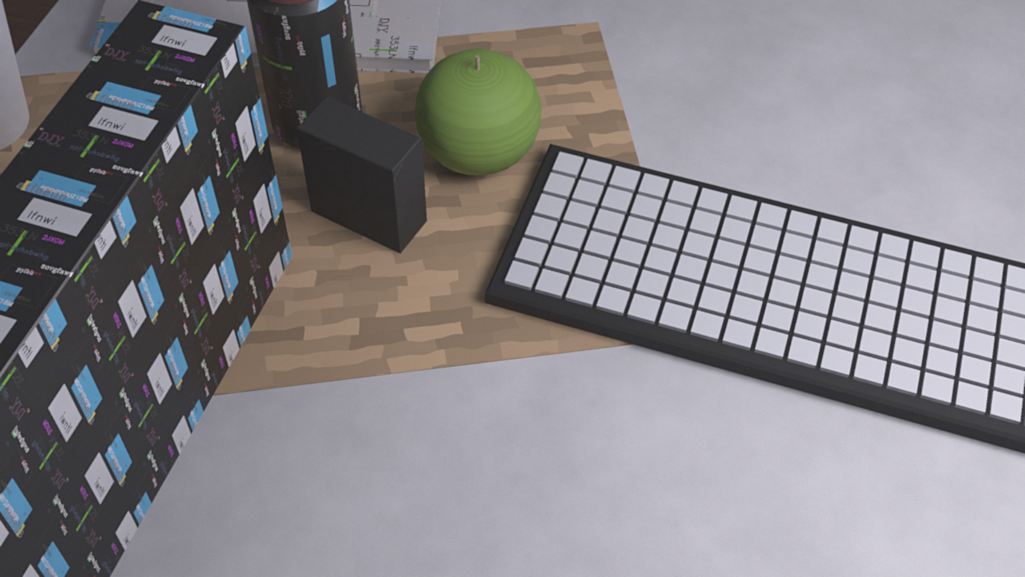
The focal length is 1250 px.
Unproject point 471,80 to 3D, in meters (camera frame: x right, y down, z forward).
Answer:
(-0.025, -0.127, 0.766)

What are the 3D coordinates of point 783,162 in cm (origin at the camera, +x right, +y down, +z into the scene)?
(18.0, -8.4, 83.0)

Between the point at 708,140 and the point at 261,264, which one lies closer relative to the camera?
the point at 261,264

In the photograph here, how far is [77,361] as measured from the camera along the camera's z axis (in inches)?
21.85

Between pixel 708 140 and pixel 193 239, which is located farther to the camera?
pixel 708 140

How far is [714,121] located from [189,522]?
1.423 feet

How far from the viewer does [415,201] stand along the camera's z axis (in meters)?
0.764

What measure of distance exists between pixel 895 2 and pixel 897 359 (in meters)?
0.338

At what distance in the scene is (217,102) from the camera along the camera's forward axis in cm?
62.0

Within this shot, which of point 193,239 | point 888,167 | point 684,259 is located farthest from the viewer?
point 888,167

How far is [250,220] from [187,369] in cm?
9.1

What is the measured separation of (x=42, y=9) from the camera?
209.8 cm

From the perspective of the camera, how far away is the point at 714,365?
28.61 inches

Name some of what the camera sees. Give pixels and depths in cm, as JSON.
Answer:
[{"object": "box", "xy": [364, 173], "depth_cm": 73.4}]

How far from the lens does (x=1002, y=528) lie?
0.671 meters

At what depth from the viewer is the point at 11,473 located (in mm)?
527

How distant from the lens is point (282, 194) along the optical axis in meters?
0.807

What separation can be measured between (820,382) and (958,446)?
0.084m
